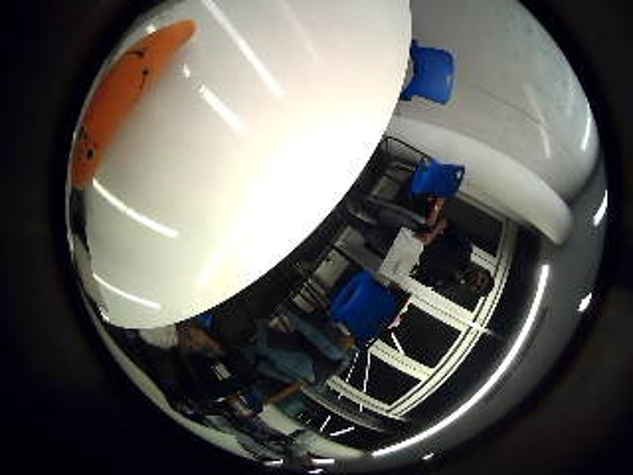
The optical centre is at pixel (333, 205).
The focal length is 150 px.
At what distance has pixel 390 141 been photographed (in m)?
1.733

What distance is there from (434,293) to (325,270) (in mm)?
1592

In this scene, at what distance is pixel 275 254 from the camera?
24.1 centimetres

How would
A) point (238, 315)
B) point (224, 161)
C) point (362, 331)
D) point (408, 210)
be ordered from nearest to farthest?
point (224, 161), point (362, 331), point (238, 315), point (408, 210)

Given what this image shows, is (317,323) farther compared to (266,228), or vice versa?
(317,323)

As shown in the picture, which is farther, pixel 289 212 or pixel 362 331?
pixel 362 331

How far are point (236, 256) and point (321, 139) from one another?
8.40 inches

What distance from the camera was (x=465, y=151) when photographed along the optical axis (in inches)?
44.69

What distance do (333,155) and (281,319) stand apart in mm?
2062

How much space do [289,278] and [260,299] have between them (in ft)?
1.503

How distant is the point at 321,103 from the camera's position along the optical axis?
18.4 centimetres

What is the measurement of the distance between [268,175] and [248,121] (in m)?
0.068

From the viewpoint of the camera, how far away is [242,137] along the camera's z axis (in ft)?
0.434

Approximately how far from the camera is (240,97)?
111 mm

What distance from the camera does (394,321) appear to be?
1053mm

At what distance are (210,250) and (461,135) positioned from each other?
197.1cm

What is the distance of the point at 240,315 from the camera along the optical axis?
120.7cm

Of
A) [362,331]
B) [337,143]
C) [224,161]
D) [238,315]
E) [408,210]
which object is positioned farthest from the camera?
[408,210]

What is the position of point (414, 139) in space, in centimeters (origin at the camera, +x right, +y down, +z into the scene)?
(92.1, -69.8, 148.7)

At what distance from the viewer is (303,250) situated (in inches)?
66.26

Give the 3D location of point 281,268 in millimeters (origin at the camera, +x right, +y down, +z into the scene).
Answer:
(-581, 754, 1506)

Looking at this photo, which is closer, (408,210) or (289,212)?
(289,212)

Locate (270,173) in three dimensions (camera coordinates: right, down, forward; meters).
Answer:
(-0.080, -0.034, 0.175)
